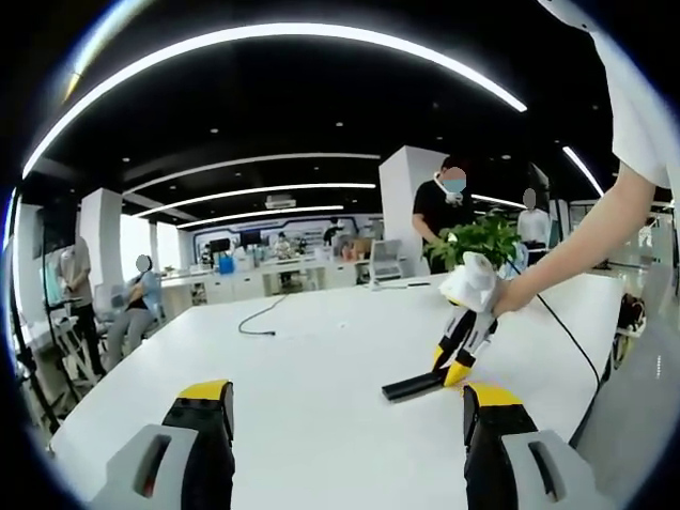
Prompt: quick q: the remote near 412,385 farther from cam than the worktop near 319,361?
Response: no

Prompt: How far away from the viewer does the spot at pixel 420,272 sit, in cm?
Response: about 273.2 cm

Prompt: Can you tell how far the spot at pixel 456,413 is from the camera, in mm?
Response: about 220 mm

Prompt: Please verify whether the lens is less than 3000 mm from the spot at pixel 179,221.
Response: no

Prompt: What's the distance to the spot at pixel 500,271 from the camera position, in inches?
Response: about 24.9 in

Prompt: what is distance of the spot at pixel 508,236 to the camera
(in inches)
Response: about 24.0 in

